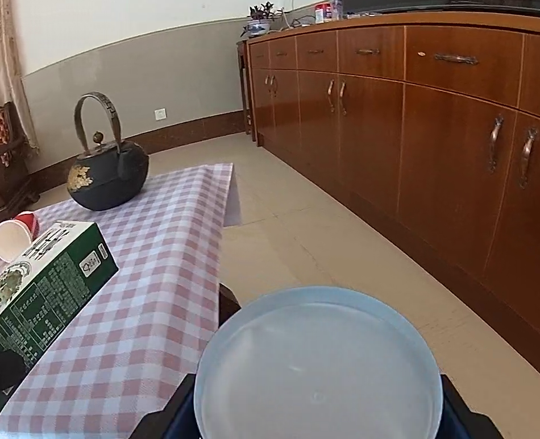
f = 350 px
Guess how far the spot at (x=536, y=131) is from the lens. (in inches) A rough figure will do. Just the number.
21
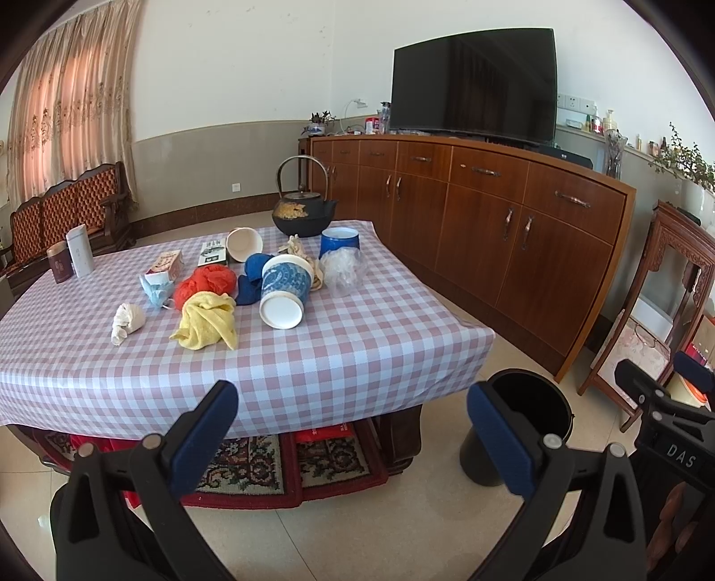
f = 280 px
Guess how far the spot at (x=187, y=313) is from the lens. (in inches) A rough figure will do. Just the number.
12
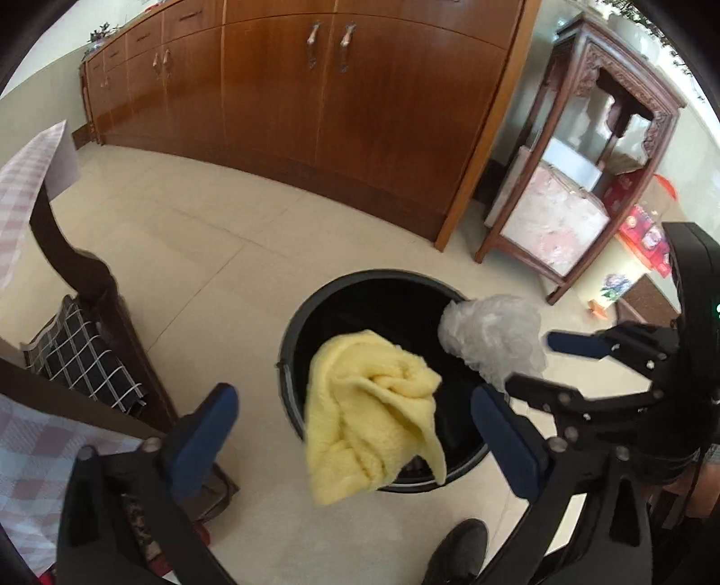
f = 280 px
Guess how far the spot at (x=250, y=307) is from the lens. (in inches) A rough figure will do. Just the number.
22
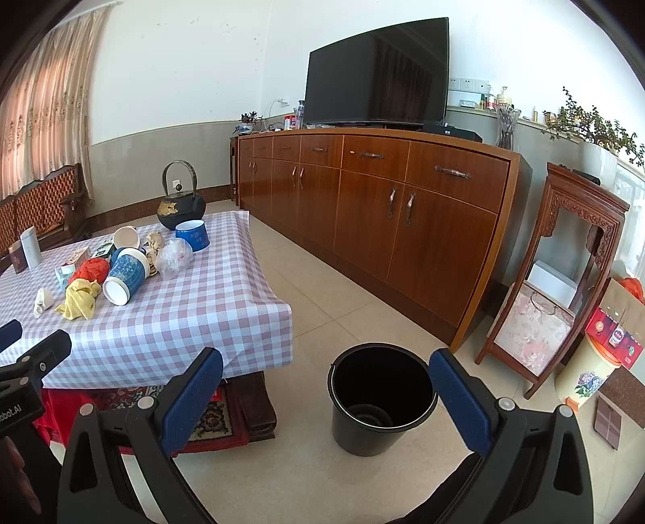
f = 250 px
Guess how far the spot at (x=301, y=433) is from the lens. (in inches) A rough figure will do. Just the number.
23
